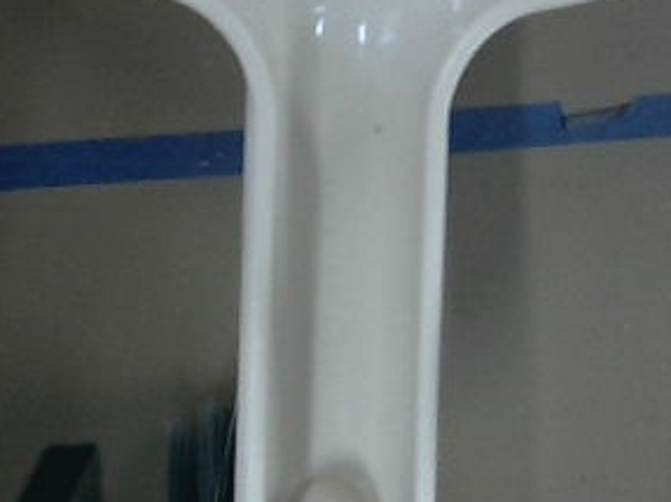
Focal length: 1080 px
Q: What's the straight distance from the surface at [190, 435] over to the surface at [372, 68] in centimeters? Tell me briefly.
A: About 10.5 cm, straight-line.
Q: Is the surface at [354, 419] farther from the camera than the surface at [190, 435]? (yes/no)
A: No.
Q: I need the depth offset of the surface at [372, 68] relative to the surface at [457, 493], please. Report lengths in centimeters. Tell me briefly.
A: That's about -7.8 cm.
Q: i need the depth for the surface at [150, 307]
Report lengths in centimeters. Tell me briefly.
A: 23.4 cm.
